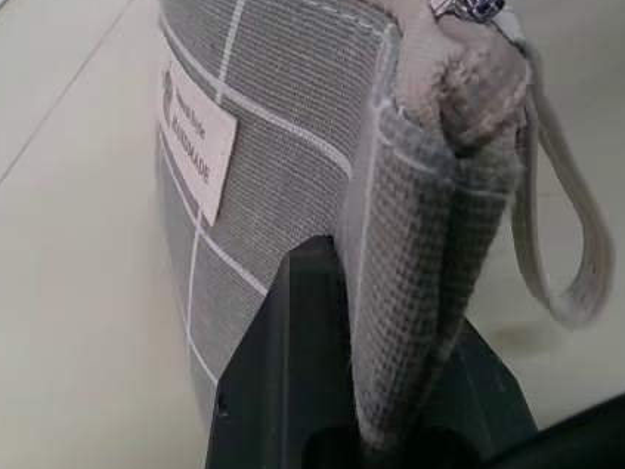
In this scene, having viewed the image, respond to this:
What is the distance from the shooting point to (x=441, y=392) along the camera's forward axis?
6.3 cm

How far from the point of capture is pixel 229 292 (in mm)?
131

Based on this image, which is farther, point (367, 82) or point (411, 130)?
point (367, 82)

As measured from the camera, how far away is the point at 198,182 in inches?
5.29

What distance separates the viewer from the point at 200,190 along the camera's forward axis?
135 mm

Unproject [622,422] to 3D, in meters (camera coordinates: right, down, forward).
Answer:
(0.025, 0.015, 0.048)

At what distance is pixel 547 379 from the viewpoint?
0.128 meters

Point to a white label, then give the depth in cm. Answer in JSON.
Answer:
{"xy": [188, 135], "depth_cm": 13.6}

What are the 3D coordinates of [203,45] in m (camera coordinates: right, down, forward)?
(-0.024, -0.041, 0.125)

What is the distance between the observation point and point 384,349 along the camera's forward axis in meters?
0.059

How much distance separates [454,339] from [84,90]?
0.351 m

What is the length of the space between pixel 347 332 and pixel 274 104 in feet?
0.169

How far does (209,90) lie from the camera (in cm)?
12.5

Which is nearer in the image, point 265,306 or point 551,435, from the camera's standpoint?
point 551,435

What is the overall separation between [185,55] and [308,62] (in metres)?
0.050

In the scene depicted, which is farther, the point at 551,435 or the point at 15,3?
the point at 15,3

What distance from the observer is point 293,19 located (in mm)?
97

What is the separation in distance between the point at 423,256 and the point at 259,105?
0.203 ft
